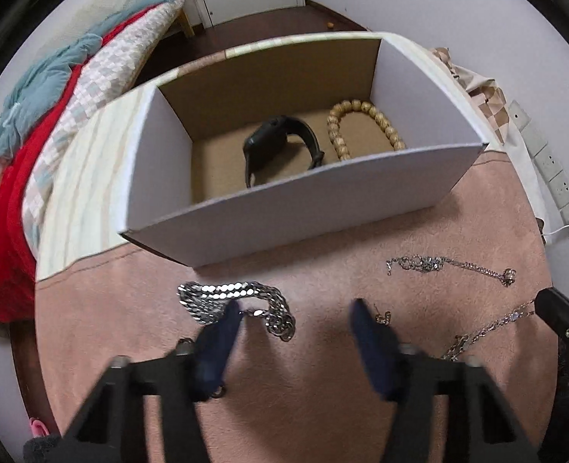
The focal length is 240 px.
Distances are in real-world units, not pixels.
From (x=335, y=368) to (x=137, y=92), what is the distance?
16.49 inches

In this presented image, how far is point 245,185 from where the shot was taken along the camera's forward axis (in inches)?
6.68

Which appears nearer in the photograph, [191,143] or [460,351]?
[460,351]

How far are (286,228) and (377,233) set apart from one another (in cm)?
6.3

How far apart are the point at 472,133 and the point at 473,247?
0.287 ft

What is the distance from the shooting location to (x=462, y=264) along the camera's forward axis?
0.423 feet

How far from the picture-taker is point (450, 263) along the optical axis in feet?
0.429

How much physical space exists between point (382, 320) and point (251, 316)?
0.080 m

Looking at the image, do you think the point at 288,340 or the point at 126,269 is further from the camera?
the point at 126,269

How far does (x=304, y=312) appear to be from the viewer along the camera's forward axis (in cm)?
13.4

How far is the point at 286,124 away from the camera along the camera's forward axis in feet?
0.501

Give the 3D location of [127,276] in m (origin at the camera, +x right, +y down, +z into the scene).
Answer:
(-0.127, 0.035, 0.157)

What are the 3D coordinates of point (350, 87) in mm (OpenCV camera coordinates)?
(56, -126, 173)

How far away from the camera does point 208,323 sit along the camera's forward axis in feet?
0.451

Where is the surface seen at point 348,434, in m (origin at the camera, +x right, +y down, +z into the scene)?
(0.038, 0.124, 0.100)

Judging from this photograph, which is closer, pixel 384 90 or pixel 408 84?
pixel 408 84

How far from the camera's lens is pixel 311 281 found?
0.140 meters

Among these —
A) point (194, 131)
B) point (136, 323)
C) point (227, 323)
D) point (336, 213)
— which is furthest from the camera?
point (194, 131)

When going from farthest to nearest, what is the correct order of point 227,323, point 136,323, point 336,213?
point 136,323 > point 336,213 > point 227,323

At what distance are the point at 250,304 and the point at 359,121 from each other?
0.167 m

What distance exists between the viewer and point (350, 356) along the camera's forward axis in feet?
0.395

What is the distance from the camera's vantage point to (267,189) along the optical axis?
85 mm
